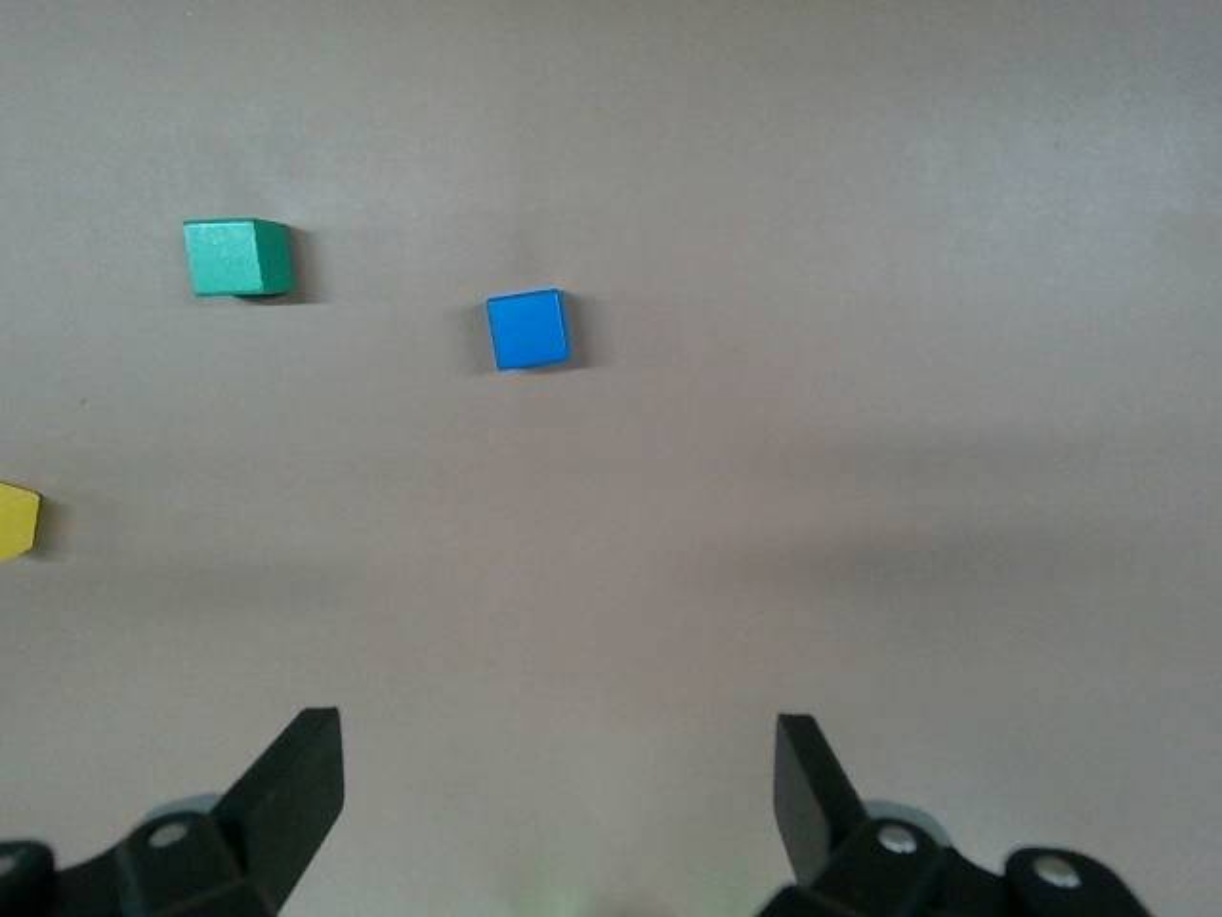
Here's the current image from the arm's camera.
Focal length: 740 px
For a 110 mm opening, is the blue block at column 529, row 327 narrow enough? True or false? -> true
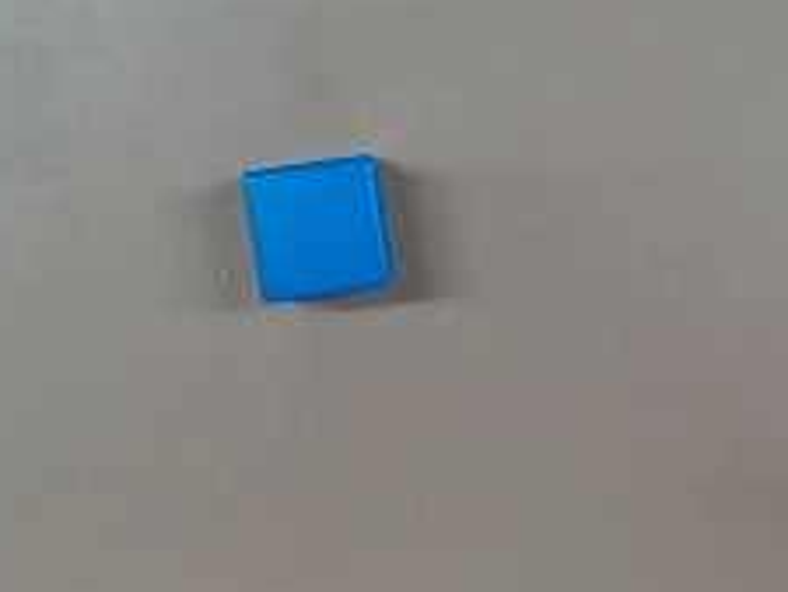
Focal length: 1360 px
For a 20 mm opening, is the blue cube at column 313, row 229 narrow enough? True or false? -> false
